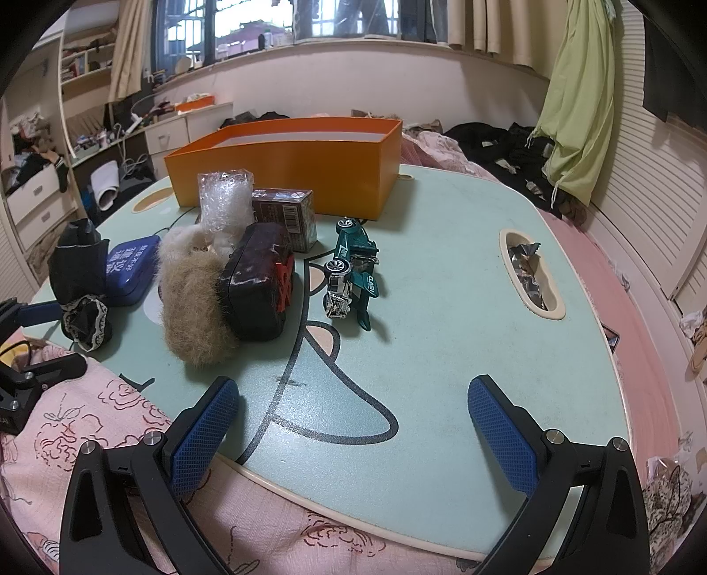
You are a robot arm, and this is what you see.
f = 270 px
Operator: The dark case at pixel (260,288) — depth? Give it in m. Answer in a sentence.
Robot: The dark case at pixel (260,288) has a depth from the camera of 0.12 meters.
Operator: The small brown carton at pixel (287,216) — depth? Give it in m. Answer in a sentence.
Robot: The small brown carton at pixel (287,216) has a depth from the camera of 0.17 meters.
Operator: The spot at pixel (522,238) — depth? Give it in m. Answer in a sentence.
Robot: The spot at pixel (522,238) has a depth from the camera of 0.22 meters.
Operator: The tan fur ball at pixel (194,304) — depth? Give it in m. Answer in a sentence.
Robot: The tan fur ball at pixel (194,304) has a depth from the camera of 0.11 meters.
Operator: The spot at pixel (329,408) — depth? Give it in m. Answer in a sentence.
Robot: The spot at pixel (329,408) has a depth from the camera of 0.12 meters.
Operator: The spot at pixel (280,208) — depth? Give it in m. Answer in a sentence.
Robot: The spot at pixel (280,208) has a depth from the camera of 0.17 meters.
